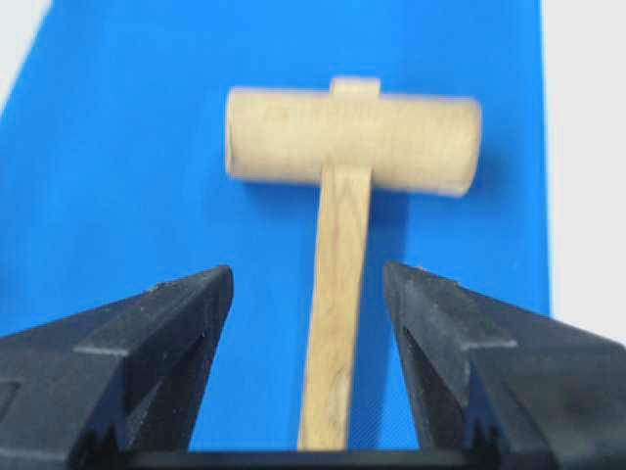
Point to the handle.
337,324
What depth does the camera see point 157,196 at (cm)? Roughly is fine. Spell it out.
Thirty-one centimetres
